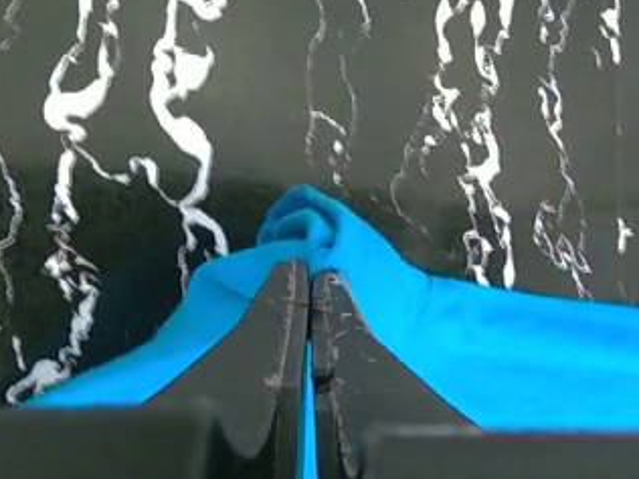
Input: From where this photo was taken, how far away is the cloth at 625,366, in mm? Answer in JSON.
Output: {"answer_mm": 366}
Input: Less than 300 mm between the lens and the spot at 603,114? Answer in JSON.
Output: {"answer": false}
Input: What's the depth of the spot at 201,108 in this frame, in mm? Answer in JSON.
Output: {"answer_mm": 314}
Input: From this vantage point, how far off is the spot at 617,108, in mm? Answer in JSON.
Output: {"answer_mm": 387}
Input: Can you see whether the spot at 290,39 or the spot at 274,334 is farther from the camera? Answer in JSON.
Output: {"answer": "spot at 290,39"}
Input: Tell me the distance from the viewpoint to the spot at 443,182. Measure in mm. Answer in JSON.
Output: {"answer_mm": 350}
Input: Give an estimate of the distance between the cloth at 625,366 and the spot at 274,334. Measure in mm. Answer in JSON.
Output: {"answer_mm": 300}
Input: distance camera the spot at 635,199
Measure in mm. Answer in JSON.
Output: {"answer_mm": 387}
